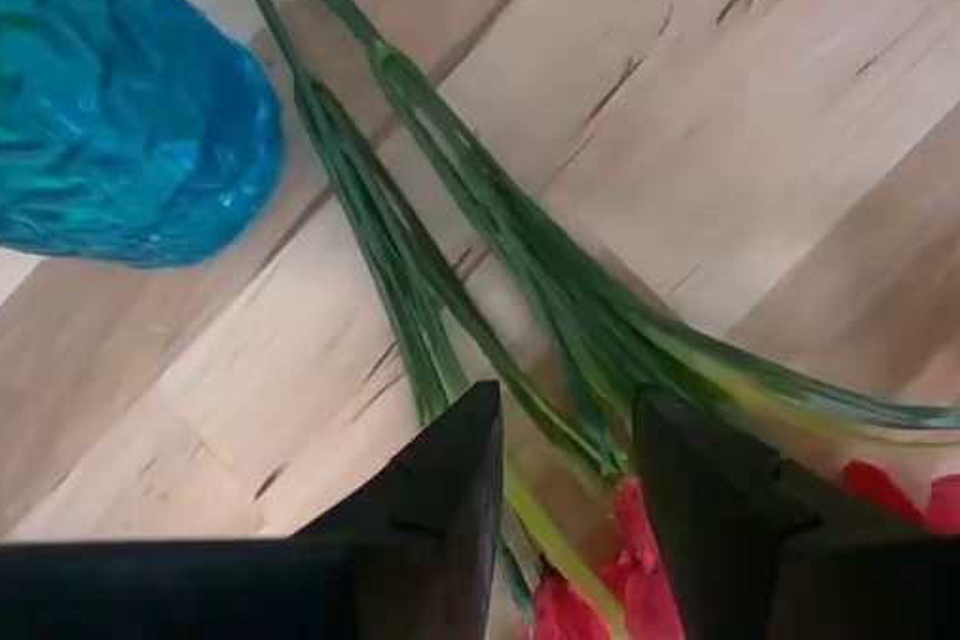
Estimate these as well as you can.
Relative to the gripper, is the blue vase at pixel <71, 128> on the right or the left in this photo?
Left
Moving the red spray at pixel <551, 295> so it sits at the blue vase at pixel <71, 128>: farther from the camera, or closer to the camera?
Closer
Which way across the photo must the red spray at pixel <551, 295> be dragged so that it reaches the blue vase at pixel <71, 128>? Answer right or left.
Left
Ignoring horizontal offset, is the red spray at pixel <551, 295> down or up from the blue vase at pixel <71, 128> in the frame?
Down
